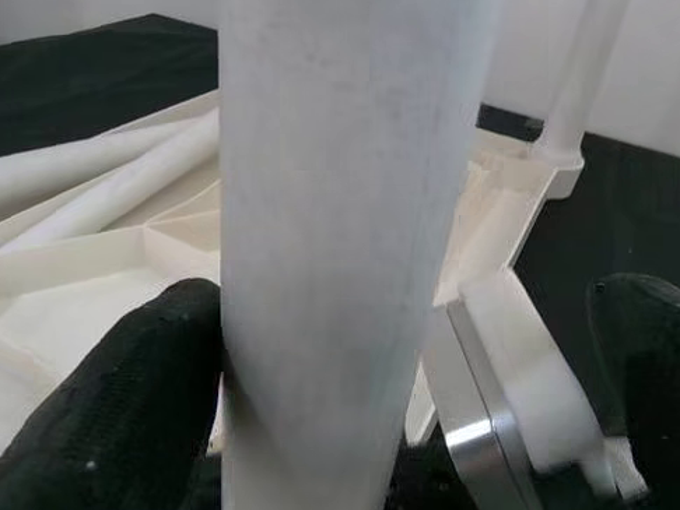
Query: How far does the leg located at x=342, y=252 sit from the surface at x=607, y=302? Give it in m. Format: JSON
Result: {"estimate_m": 0.049}
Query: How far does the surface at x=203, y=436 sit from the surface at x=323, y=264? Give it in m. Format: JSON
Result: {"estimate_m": 0.032}
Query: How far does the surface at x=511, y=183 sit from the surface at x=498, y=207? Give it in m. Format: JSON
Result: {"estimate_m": 0.048}
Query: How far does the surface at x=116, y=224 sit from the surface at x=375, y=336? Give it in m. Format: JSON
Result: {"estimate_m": 0.376}
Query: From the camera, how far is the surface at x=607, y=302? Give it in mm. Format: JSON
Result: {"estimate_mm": 92}
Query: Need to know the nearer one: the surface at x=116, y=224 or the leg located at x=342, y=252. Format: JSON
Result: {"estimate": "leg located at x=342, y=252"}
